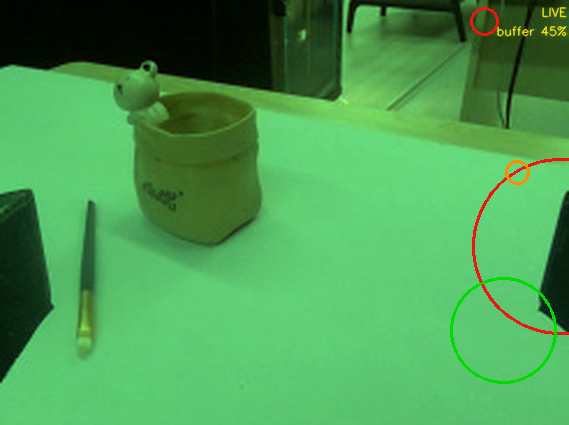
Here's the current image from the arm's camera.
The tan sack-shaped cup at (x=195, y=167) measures 3.2 inches across.
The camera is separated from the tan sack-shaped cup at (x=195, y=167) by 11.3 inches.
